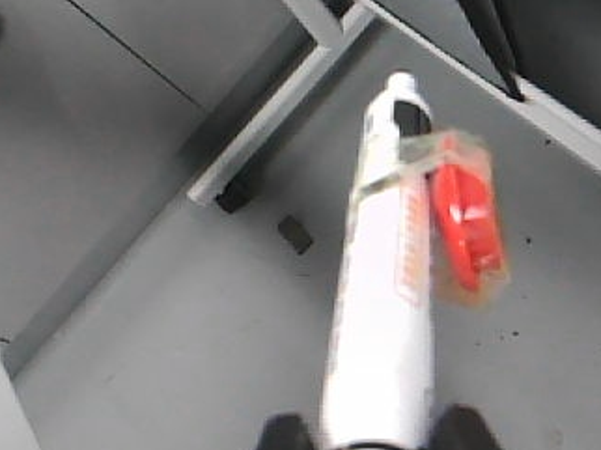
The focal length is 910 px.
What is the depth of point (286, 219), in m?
1.258
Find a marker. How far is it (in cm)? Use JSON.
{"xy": [379, 402], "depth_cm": 11.0}
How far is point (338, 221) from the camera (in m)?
1.232
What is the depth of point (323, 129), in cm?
128.6
